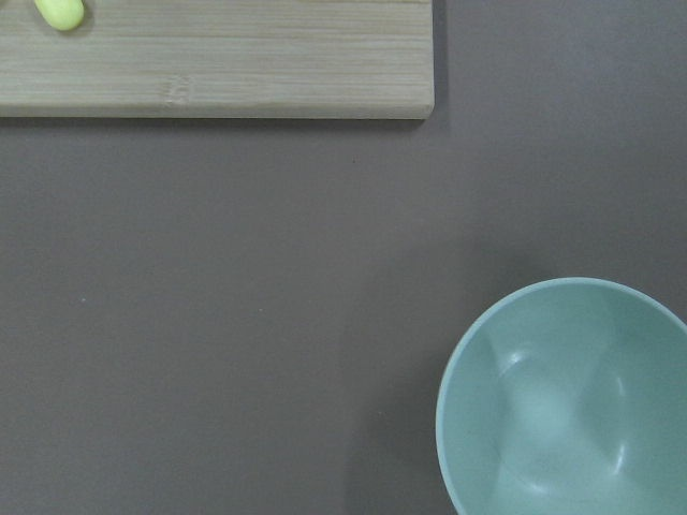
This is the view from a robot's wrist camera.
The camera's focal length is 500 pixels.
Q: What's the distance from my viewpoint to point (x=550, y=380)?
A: The camera is 27.4 cm from point (x=550, y=380).
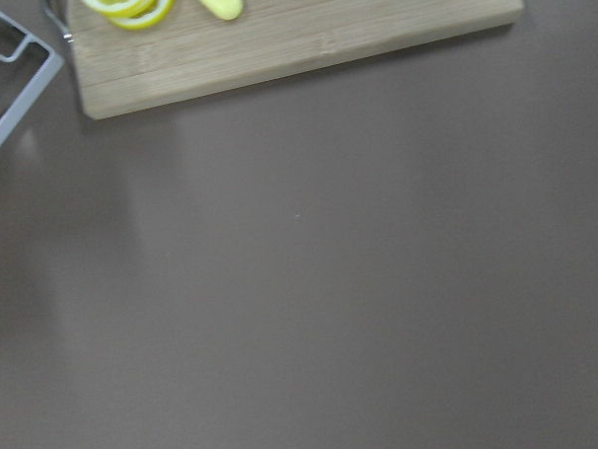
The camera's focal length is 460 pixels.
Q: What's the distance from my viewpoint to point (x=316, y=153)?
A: The camera is 33.7 cm from point (x=316, y=153).
